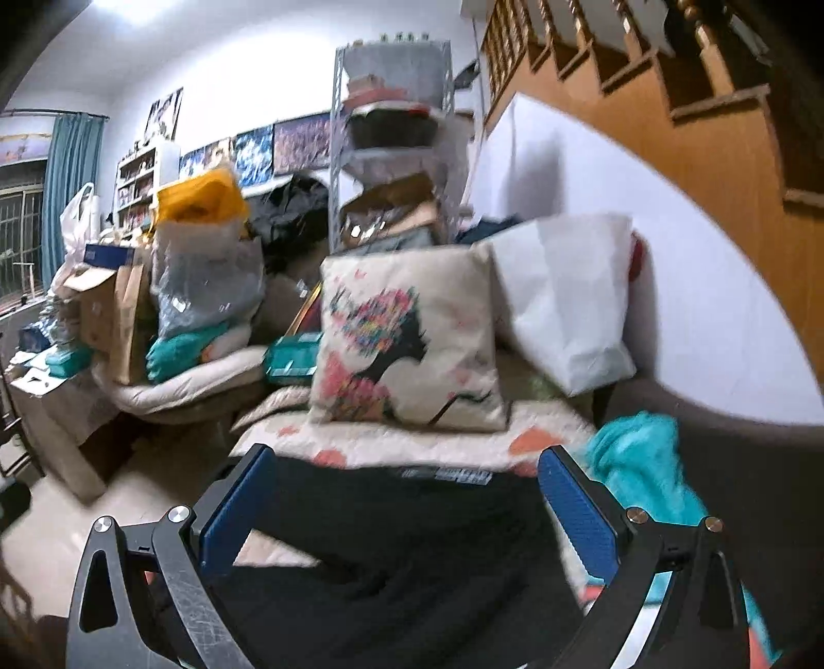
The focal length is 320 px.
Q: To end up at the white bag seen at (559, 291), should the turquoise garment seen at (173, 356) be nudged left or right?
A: right
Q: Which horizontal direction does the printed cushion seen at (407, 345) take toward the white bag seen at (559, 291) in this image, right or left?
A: right
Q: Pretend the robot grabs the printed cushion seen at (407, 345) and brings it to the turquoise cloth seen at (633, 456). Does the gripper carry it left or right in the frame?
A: right
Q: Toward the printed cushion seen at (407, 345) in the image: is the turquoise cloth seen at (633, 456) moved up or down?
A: up
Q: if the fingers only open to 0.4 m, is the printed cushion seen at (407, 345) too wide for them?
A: no
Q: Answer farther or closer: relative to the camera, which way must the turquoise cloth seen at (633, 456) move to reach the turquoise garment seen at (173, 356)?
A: farther
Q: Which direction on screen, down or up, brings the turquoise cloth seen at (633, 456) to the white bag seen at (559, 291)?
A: up
